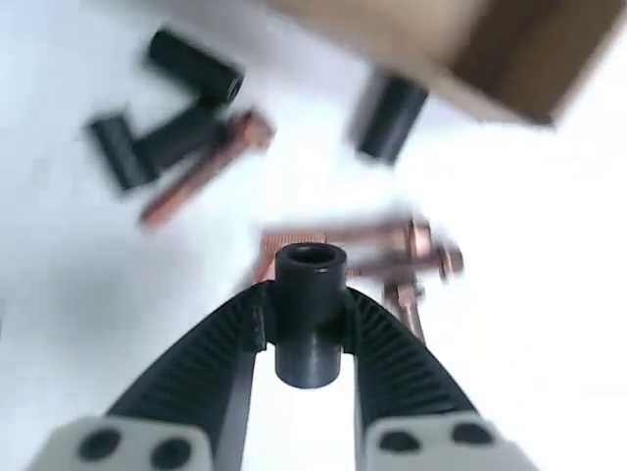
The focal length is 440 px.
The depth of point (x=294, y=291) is 0.118 m.
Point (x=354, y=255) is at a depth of 0.207 m.
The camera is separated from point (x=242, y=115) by 0.186 m.
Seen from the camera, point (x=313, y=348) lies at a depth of 0.123 m.
